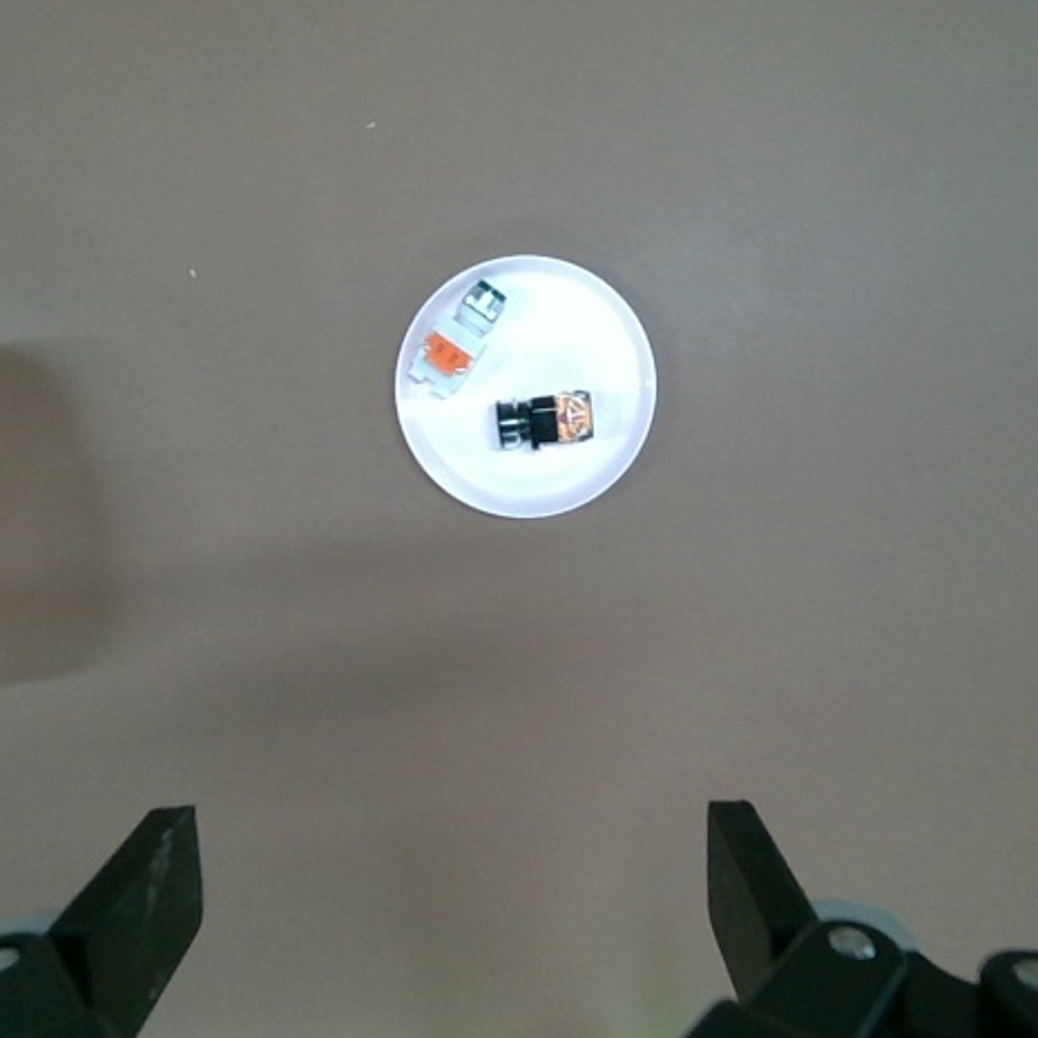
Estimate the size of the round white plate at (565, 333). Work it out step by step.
Actual size ≈ 18.3 cm
Edge pixels: (525, 257), (525, 516)
Apparent size = 516 − 257 = 259 px
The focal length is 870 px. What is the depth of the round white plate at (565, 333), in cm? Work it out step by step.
Depth = focal length × actual size ÷ apparent size = 870 × 18.3 ÷ 259 = 61.5 cm
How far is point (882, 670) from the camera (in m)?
0.643
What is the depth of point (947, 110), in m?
0.592
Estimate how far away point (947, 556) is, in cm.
63.0
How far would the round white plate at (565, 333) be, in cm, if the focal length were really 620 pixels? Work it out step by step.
Depth = focal length × actual size ÷ apparent size = 620 × 18.3 ÷ 259 = 43.8 cm
